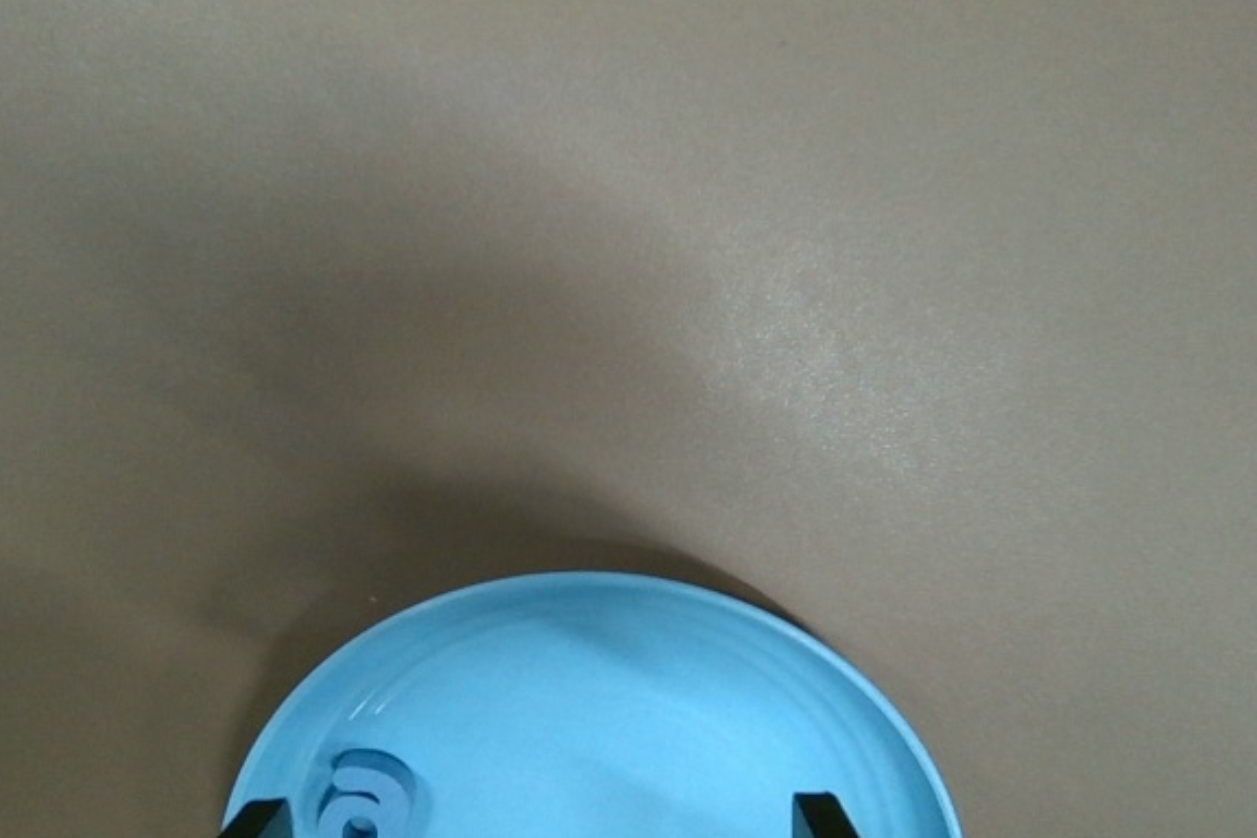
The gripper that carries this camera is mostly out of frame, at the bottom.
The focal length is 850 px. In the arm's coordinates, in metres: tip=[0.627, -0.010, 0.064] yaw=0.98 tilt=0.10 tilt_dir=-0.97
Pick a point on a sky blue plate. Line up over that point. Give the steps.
Sky blue plate: at (640, 714)
Spot straight below the gripper: (566, 674)
Offset right in the picture ≈ 0.020 m
Offset up in the picture ≈ -0.012 m
Picture right, in the arm's axes = (cos(yaw), sin(yaw)) = (cos(0.98), sin(0.98)) = (0.557, 0.830)
Picture up, in the arm's axes = (-sin(yaw), cos(yaw)) = (-0.830, 0.557)
Move = offset right × picture right + offset up × picture up = 0.020 × (0.557, 0.830) + (-0.012) × (-0.830, 0.557) = (0.021, 0.010) m
Target = tip + move = (0.627, -0.010) + (0.021, 0.010) = (0.648, 0.000) m
Length of the move = √(0.021² + 0.010²) = 0.023 m
Already lined up (within 0.02 m)? 0.023 ≥ 0.02, so no
